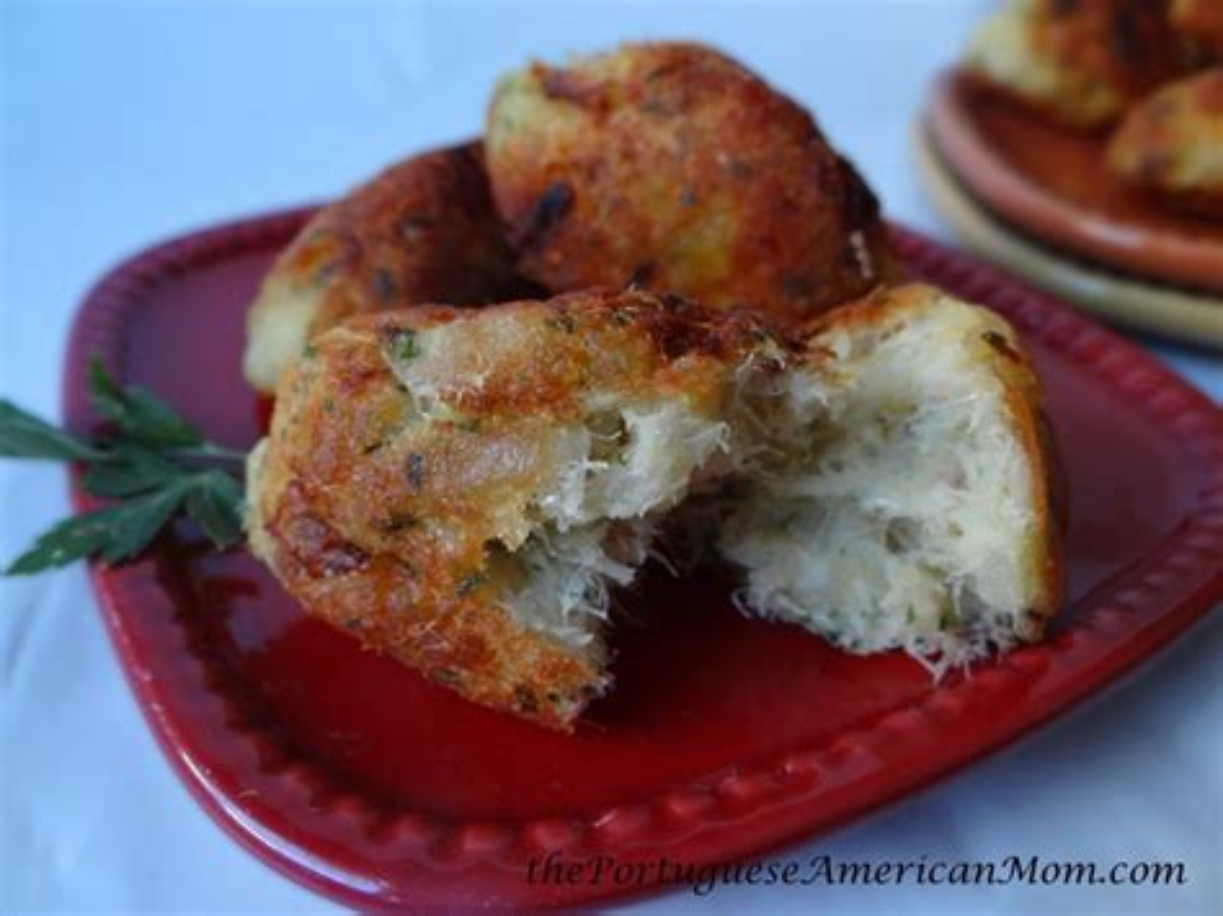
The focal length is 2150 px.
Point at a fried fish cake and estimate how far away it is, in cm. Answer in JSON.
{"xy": [496, 478], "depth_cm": 22.1}
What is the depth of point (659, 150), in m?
0.266
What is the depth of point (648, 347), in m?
0.222
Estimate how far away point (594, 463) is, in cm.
22.0
